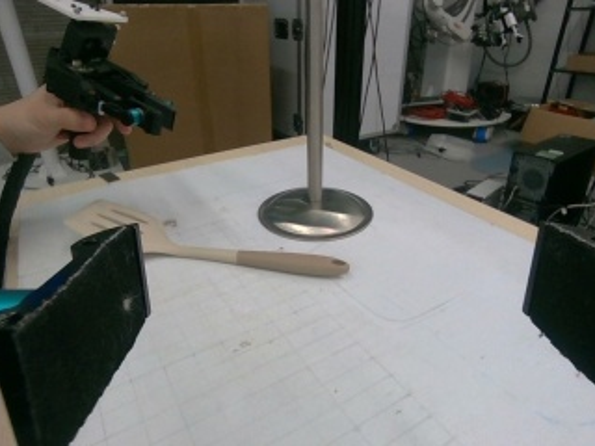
The estimated depth of the spatula @ [209, 253] from the camera is forty-four centimetres.
From the camera's viewpoint, the closer of pixel [153, 212] and pixel [164, 58] is pixel [153, 212].
The depth of pixel [482, 71] is three hundred forty-eight centimetres.
The distance between the lens and pixel [320, 320] is thirty-five centimetres.
Given pixel [214, 350] and pixel [339, 23], the farther one from the lens is pixel [339, 23].
The camera is separated from pixel [467, 361] by thirty-one centimetres.
